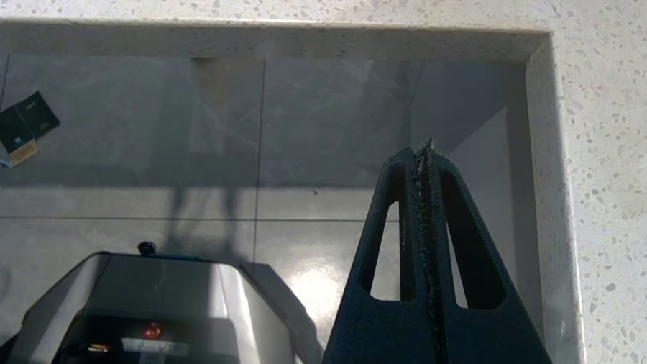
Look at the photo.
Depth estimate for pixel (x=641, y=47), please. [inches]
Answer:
Approximately 8.8 in.
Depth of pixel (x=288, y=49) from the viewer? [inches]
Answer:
Approximately 10.0 in.
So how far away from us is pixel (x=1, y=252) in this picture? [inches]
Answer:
Approximately 42.8 in.
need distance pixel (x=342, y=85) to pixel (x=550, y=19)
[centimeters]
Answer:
Approximately 91.0 cm.
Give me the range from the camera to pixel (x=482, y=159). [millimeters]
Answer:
Approximately 418 mm.
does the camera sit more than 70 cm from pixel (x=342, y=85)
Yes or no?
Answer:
Yes.
